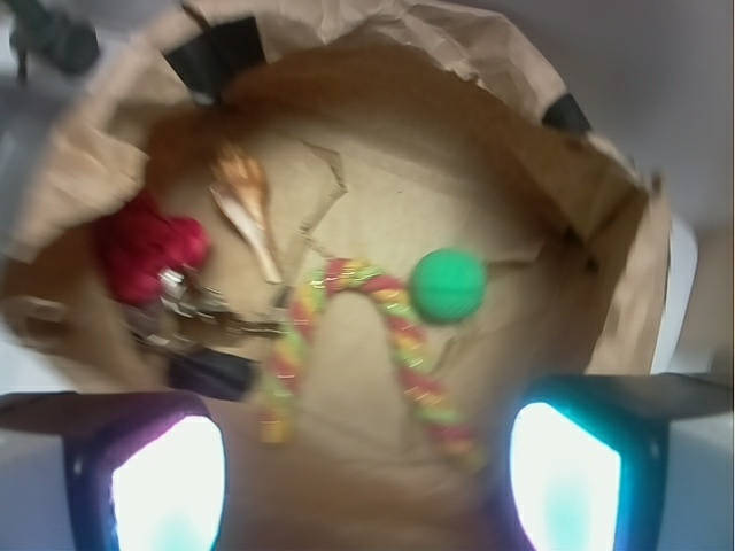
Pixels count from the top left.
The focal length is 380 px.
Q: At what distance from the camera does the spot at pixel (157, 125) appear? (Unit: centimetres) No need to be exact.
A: 16
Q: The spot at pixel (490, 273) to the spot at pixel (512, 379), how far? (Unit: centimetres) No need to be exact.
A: 6
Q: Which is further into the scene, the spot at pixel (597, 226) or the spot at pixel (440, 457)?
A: spot at pixel (440, 457)
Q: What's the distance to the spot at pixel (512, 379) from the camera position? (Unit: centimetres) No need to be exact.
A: 22
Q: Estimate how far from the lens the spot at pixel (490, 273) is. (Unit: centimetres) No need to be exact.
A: 23
